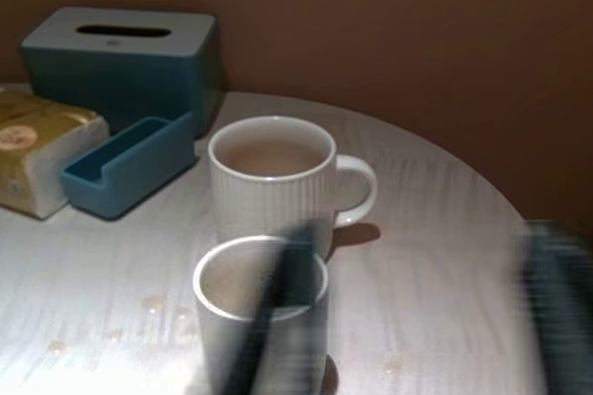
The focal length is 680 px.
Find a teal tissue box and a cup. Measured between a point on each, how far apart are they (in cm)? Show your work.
Teal tissue box: at (126, 63), depth ≈ 63.3 cm
Cup: at (275, 158), depth ≈ 54.7 cm
Offset across the image ≈ 18.5 cm
Depth offset = 63.3 - 54.7 = 8.6 cm
Straight-line distance = sqrt(offset across the image^2 + depth offset^2) = sqrt(18.5^2 + 8.6^2) = 20.4 cm
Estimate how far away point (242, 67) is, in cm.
77.3
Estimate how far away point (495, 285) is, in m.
0.531
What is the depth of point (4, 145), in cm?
54.4
